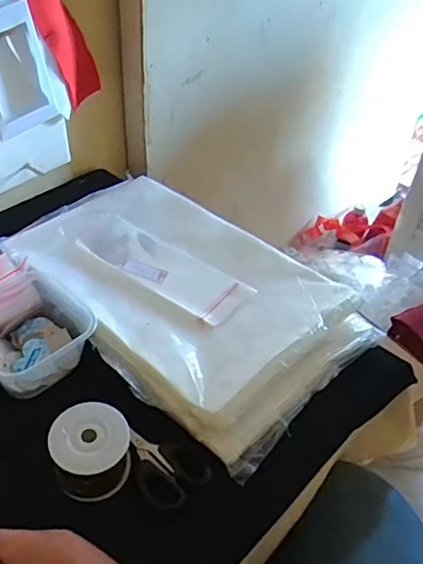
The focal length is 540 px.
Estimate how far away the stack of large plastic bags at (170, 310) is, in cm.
62.4
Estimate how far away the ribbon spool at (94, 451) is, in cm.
47.2
